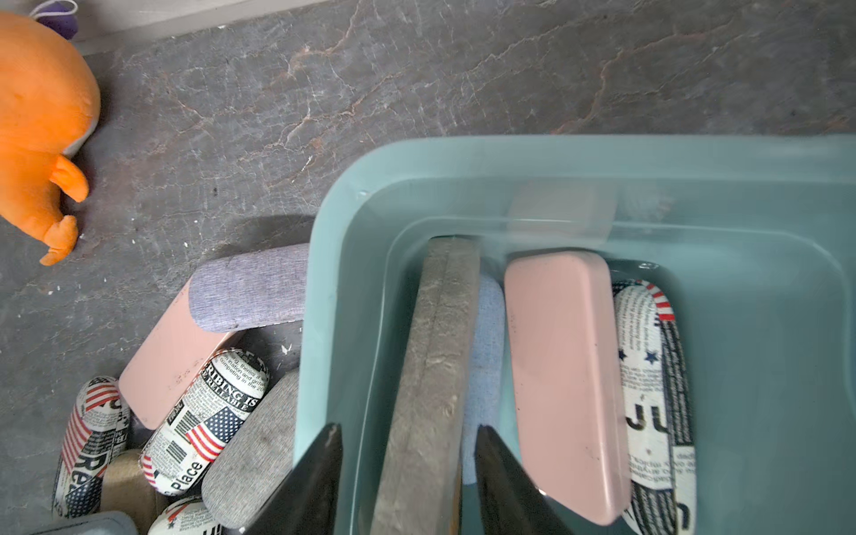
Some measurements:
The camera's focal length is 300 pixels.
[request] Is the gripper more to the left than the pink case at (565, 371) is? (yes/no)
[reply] yes
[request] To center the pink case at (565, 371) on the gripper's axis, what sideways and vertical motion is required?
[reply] right 3.9 inches / down 2.3 inches
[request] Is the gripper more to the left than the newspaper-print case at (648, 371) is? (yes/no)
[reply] yes
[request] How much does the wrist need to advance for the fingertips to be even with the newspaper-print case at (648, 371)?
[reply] about 3.0 inches
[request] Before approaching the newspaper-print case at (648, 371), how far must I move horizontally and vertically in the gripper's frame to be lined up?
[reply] right 5.7 inches / down 1.8 inches
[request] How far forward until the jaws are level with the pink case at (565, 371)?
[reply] about 3.4 inches
